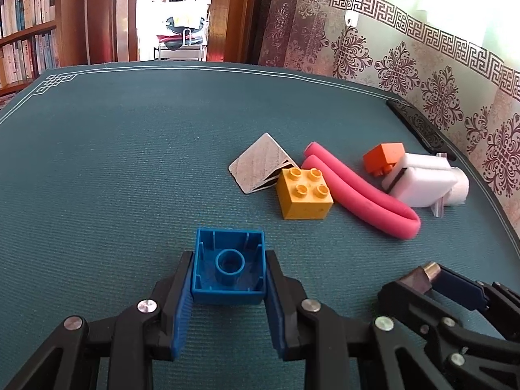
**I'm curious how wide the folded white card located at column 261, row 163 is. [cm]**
4.2 centimetres

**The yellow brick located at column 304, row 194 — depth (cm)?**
15.5 centimetres

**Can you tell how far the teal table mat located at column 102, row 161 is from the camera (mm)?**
191 millimetres

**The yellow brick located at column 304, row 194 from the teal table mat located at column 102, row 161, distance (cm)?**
16.1 centimetres

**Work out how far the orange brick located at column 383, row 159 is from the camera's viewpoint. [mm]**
189 millimetres

